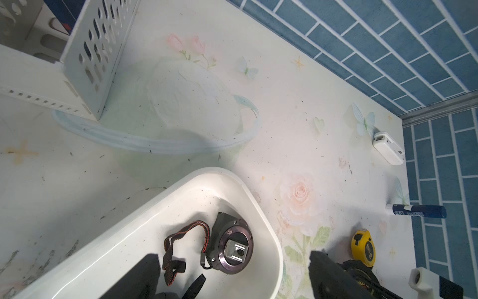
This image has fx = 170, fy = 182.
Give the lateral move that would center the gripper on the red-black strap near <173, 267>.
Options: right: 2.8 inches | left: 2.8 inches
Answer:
left: 2.8 inches
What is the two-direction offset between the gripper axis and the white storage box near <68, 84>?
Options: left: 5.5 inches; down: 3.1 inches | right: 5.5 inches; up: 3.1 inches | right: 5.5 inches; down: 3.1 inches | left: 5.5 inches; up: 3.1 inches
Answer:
left: 5.5 inches; up: 3.1 inches
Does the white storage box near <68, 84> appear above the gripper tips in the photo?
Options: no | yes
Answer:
yes
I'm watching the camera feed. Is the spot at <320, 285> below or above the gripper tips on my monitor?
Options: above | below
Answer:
below
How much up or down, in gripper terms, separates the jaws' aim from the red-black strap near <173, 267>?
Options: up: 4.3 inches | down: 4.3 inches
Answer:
down: 4.3 inches
